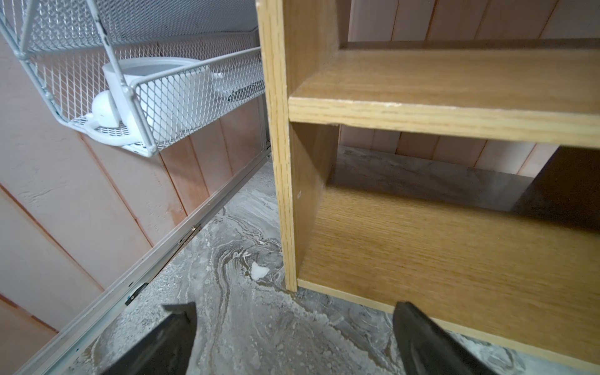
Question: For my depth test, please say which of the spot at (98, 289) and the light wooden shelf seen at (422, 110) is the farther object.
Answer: The spot at (98, 289).

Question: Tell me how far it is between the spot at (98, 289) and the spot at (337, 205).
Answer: 30.8 cm.

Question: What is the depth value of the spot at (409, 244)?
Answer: 21.6 cm.

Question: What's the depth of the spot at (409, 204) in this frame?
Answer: 25.8 cm.

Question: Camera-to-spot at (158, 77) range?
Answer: 15.4 cm.

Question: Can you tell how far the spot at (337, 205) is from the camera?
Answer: 26.2 cm.

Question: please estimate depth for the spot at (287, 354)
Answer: 16.7 cm.

